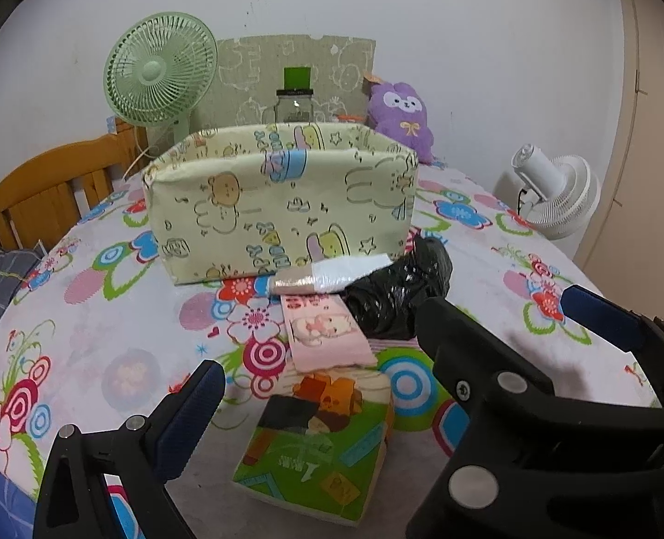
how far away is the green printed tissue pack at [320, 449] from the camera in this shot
around 0.097 m

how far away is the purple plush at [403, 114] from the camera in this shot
around 0.528 m

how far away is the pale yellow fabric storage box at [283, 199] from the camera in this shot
around 0.187 m

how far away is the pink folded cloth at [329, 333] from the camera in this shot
around 0.148 m

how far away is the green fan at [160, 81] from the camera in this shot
around 0.327 m

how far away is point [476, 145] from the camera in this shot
around 0.705 m

